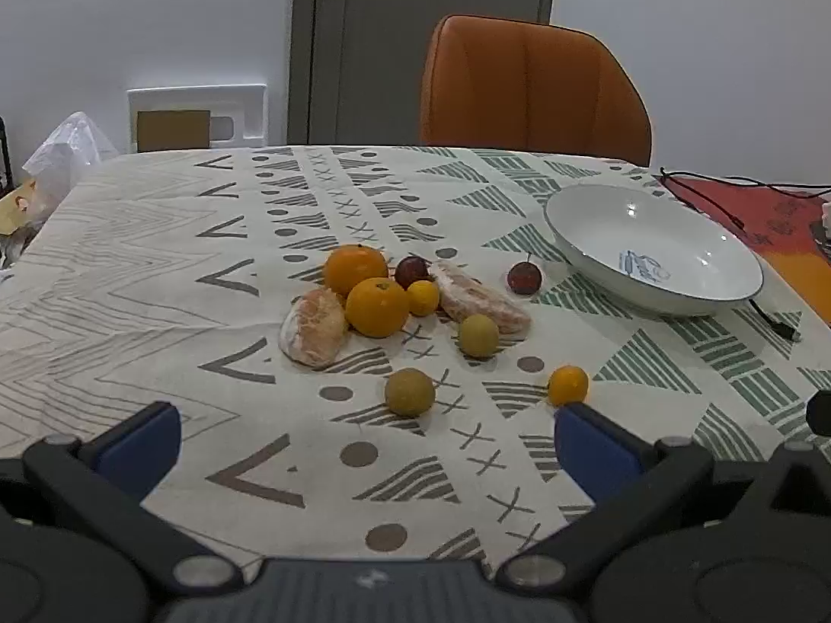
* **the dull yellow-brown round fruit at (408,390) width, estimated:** 1.0 in
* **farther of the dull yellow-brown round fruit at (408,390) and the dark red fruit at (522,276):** The dark red fruit
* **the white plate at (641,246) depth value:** 19.4 in
